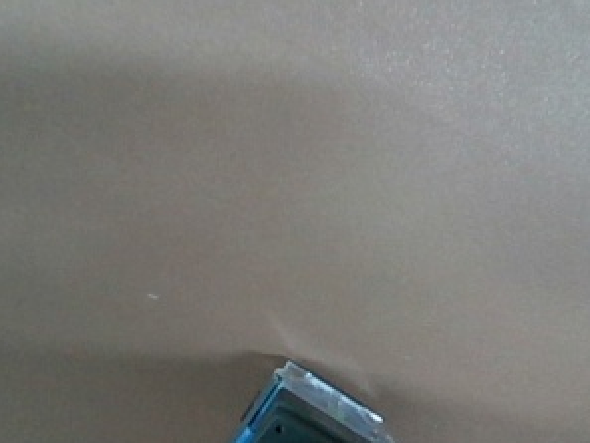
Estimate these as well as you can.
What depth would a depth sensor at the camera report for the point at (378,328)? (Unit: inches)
8.3 inches
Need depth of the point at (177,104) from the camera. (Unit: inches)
7.9 inches
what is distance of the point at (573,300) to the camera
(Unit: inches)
8.2 inches
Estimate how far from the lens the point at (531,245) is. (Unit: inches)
8.1 inches
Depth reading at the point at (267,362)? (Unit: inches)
8.4 inches
